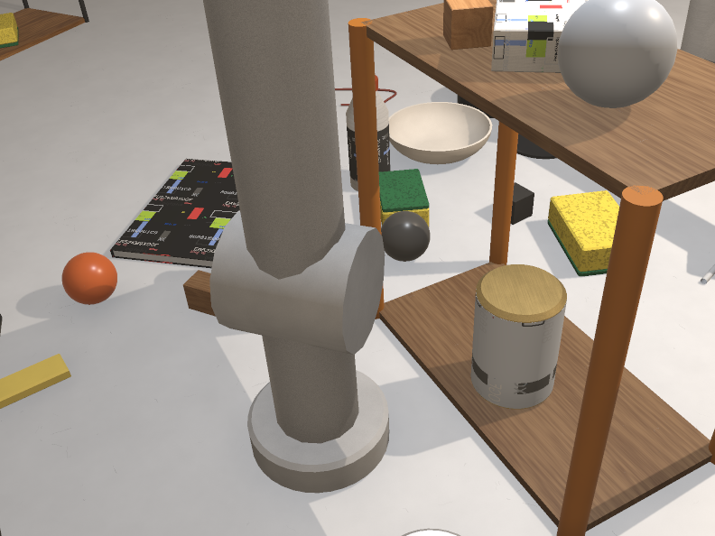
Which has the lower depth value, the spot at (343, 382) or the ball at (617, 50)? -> the ball at (617, 50)
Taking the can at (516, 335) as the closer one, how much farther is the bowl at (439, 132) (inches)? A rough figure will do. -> 19 inches
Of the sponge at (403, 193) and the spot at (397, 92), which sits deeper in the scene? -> the spot at (397, 92)
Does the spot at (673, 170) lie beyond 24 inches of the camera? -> no
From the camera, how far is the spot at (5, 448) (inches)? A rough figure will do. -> 26 inches
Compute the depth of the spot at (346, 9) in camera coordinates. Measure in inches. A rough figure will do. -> 60 inches
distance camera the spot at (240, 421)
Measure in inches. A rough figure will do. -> 27 inches
